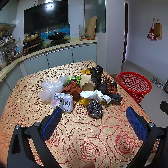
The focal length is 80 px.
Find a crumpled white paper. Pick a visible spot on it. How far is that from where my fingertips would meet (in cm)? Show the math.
Where the fingertips would meet: pixel (93, 106), depth: about 13.1 cm
Crumpled white paper: pixel (93, 95), depth: about 23.5 cm
Ahead = object depth - fingertip depth = 23.5 - 13.1 = 10.4 cm
Right of the fingertips: about 0.1 cm
Down from the fingertips: about -0.8 cm
Total distance = sqrt(ahead^2 + right^2 + down^2) = sqrt(10.4^2 + 0.1^2 + (-0.8)^2) = 10.4 cm
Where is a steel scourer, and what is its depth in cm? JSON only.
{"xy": [94, 109], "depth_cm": 21.2}
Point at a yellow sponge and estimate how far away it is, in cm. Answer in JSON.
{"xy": [83, 100], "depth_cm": 27.0}
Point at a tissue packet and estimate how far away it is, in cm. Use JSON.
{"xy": [62, 102], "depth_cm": 23.9}
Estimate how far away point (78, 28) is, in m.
1.266
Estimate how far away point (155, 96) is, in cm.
116.3
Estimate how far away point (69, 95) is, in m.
0.246
